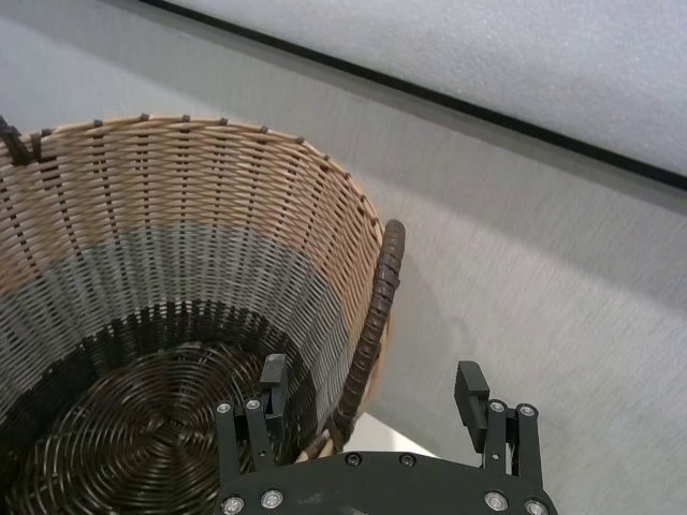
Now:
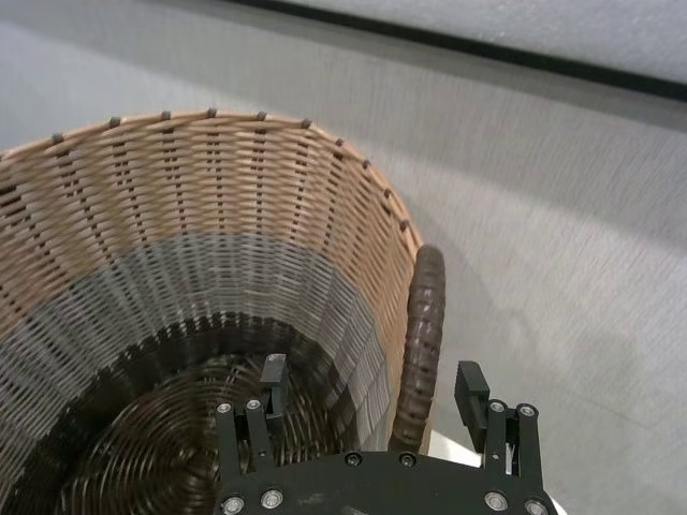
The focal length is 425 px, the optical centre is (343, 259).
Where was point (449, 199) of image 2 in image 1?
[409, 218]
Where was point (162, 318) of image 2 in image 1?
[148, 297]
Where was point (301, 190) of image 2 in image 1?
[289, 194]
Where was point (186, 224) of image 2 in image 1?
[185, 213]
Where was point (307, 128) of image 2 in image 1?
[300, 144]
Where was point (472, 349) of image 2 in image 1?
[421, 353]
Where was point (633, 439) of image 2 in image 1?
[548, 439]
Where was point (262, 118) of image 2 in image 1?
[264, 131]
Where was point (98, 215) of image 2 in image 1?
[114, 193]
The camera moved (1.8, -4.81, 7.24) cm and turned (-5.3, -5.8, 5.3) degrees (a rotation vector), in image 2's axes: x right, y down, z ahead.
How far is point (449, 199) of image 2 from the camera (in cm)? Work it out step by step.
Match in image 1: (409, 218)
Lens distortion: small
Without the rotation = (409, 218) rotated by (5.3, 5.8, -5.3) degrees = (449, 168)
Parallax in y = 168 − 199 = -31 px
Pixels from centre = 168 − 259 = -91 px
Depth = (focal length × move down − pixels from centre × move ahead) ÷ parallax = (425 × (-4.81) − (-91) × 7.24) ÷ (-31) = (-2044.25 − (-658.84)) ÷ (-31) = -1385.41 ÷ (-31) = 44.7 cm
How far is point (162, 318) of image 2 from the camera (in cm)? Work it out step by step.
Match in image 1: (148, 297)
Lens distortion: small
Without the rotation = (148, 297) rotated by (5.3, 5.8, -5.3) degrees = (201, 272)
Parallax in y = 272 − 318 = -46 px
Pixels from centre = 272 − 259 = 13 px
Depth = (focal length × move down − pixels from centre × move ahead) ÷ parallax = (425 × (-4.81) − 13 × 7.24) ÷ (-46) = (-2044.25 − 94.12) ÷ (-46) = -2138.37 ÷ (-46) = 46.5 cm
